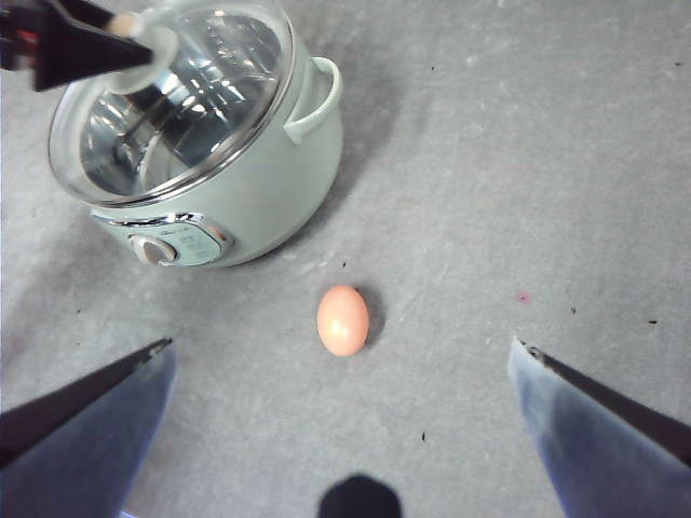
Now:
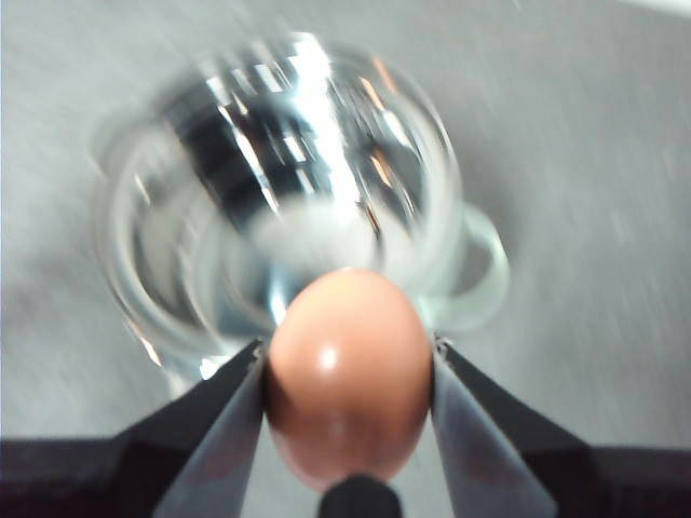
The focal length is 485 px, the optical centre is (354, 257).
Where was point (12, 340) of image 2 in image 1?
[33, 306]
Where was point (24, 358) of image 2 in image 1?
[44, 315]
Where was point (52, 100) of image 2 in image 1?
[26, 138]
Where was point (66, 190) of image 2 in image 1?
[49, 193]
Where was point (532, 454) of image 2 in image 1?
on the gripper
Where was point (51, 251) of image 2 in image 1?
[48, 238]
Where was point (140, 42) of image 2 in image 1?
hidden
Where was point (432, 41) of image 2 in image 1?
out of view
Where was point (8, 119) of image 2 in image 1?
out of view
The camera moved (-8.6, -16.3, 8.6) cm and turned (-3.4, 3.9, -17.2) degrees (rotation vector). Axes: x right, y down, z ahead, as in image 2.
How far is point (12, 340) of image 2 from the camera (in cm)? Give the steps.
Same point in image 1: (33, 306)
Lens distortion: small
With the camera's turn undone = (33, 306) rotated by (3.4, -3.9, 17.2) degrees = (-13, 172)
Disparity in y = 172 - 340 = -168 px
Pixels from centre = 172 - 257 = -85 px
Depth = (focal length · move down - pixels from centre · move ahead) / disparity = (485 · (-16.3) - (-85) · 8.6) / (-168) = (-7905.5 - (-731)) / (-168) = -7174.5 / (-168) = 42.7 cm
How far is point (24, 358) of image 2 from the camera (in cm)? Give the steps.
Same point in image 1: (44, 315)
Lens distortion: small
With the camera's turn undone = (44, 315) rotated by (3.4, -3.9, 17.2) degrees = (-4, 185)
Disparity in y = 185 - 358 = -173 px
Pixels from centre = 185 - 257 = -72 px
Depth = (focal length · move down - pixels from centre · move ahead) / disparity = (485 · (-16.3) - (-72) · 8.6) / (-173) = (-7905.5 - (-619.2)) / (-173) = -7286.3 / (-173) = 42.1 cm
